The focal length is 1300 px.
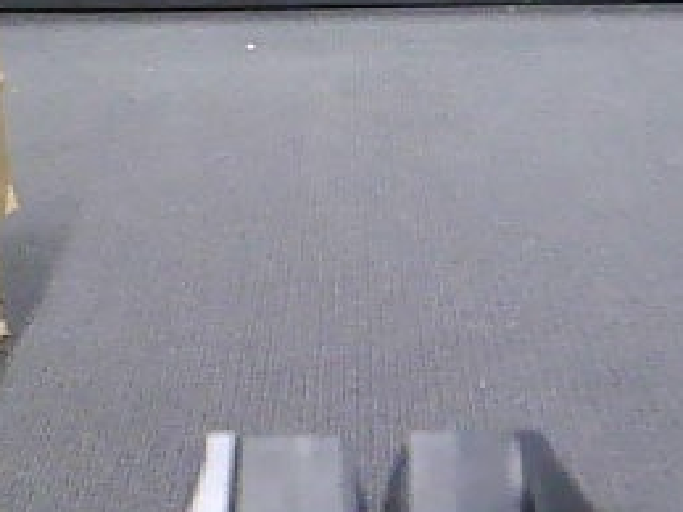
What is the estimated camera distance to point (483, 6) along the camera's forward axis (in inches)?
40.07

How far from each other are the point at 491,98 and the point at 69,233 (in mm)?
307

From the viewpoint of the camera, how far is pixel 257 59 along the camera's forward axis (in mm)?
847

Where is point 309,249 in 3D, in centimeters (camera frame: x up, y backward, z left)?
(0.3, -56.7, 1.4)

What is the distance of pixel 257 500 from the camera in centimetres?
10.1

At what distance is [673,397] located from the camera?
1.458 feet

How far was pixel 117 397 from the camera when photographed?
1.343 feet

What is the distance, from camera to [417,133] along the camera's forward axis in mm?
711

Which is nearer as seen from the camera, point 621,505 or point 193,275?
point 621,505

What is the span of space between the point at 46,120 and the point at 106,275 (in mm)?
293

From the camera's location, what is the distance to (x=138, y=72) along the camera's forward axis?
2.850 ft

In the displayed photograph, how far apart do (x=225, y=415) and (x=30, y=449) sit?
9.0 centimetres

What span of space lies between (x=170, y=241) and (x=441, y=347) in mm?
139

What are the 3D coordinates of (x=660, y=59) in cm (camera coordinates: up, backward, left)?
(12.5, -81.7, -20.3)

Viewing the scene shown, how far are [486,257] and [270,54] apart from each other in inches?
13.52

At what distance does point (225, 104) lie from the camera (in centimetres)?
76.5

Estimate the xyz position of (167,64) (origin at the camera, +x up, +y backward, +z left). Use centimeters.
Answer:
(13.0, -87.7, 11.7)

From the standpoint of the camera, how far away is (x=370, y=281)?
1.759 feet

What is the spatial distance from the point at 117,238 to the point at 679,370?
235mm
